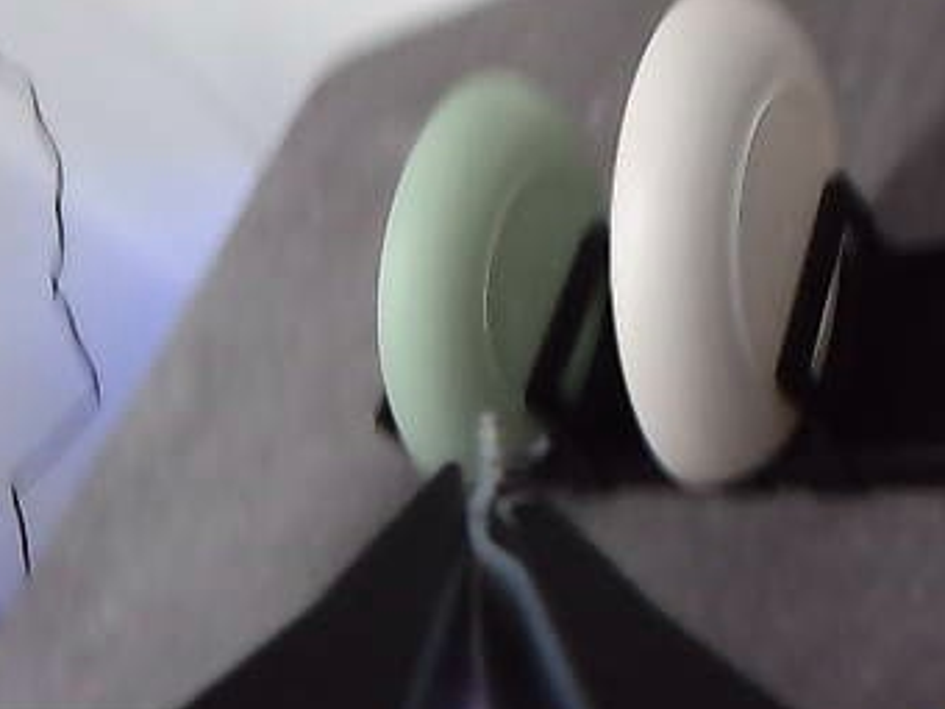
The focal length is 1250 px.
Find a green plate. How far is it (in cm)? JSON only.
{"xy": [496, 201], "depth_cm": 53.9}
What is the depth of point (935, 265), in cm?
54.3
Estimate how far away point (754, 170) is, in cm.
45.2
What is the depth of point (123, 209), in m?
1.594
